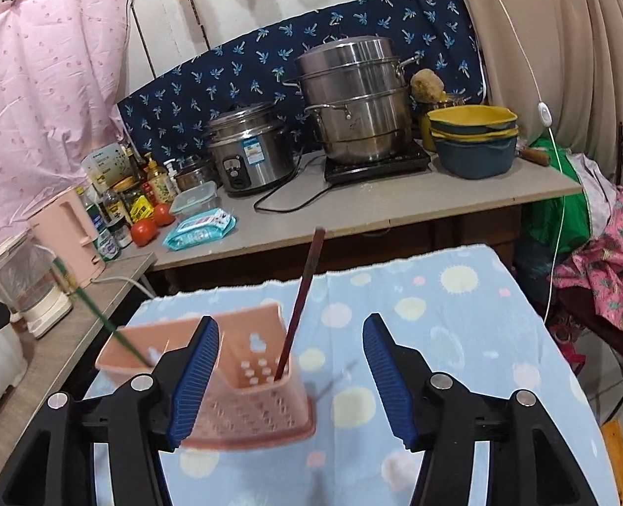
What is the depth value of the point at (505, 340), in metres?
Maybe 0.312m.
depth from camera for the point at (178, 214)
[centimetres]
Its depth is about 80.6cm.
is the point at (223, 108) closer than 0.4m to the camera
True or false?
false
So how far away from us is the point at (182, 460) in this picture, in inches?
Roughly 10.5in.
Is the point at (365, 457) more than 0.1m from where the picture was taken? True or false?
true
